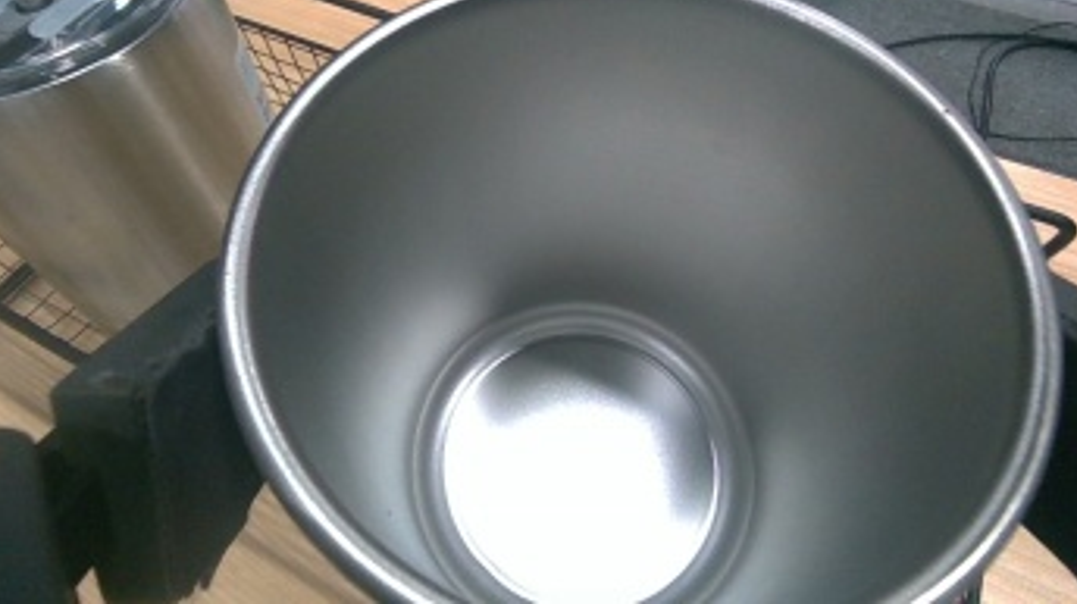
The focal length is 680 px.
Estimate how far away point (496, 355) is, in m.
0.117
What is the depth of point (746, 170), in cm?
9.4
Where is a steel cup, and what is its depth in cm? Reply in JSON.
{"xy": [640, 308], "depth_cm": 11.5}
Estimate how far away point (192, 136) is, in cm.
18.3
